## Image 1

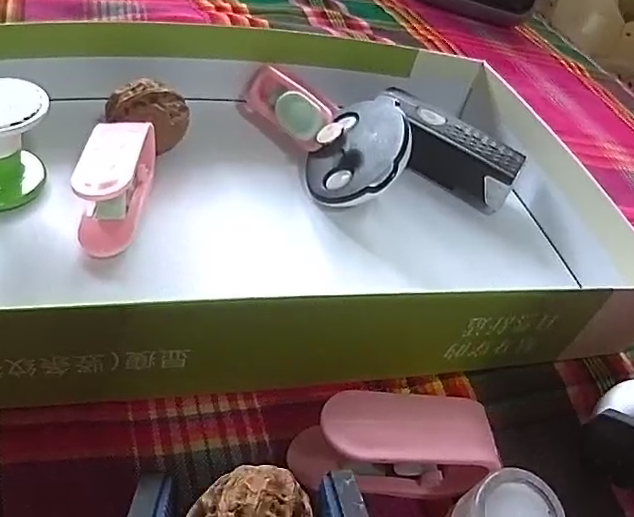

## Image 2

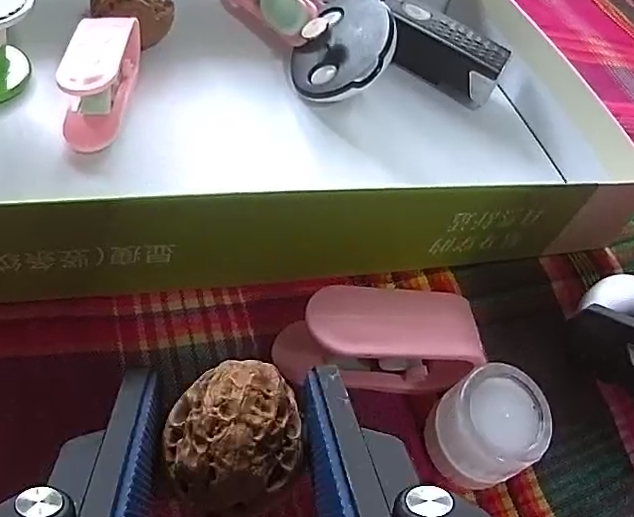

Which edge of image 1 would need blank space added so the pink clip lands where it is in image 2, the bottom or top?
Bottom.
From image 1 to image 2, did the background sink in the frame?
No.
